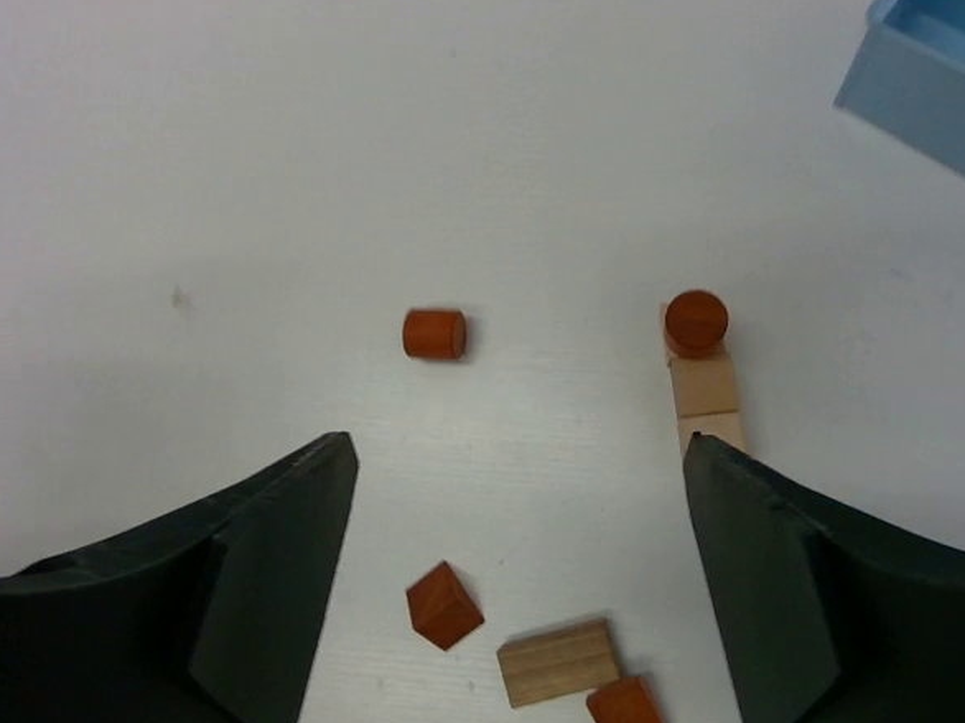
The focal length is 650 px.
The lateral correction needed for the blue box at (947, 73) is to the right.
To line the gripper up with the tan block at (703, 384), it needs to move 0.093 metres right.
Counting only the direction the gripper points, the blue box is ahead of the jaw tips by 0.213 metres.
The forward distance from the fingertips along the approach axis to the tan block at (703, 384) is 0.122 metres.
